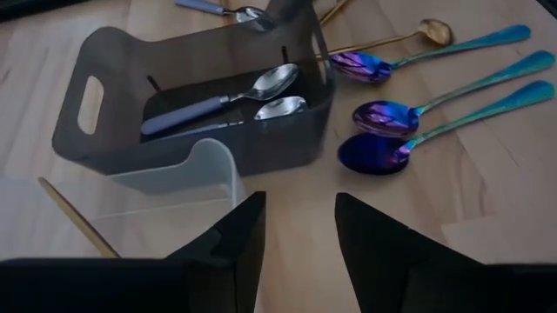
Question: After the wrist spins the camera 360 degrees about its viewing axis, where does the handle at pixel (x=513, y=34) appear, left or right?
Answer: right

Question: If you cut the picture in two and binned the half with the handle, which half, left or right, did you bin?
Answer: right

